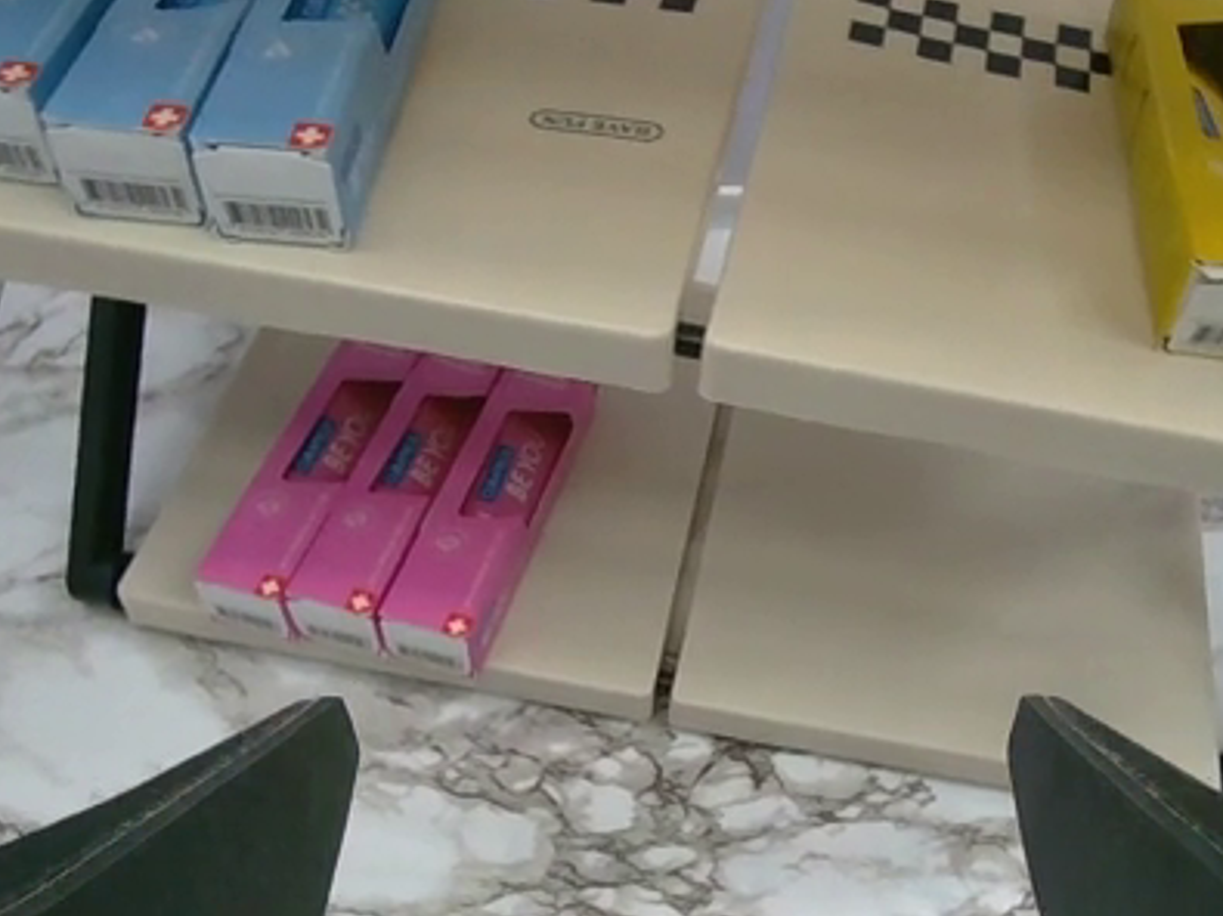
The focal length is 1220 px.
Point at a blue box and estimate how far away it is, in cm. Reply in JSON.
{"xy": [289, 137], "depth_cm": 31.2}
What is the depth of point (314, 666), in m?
0.525
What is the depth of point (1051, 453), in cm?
33.6
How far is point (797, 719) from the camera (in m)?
0.499
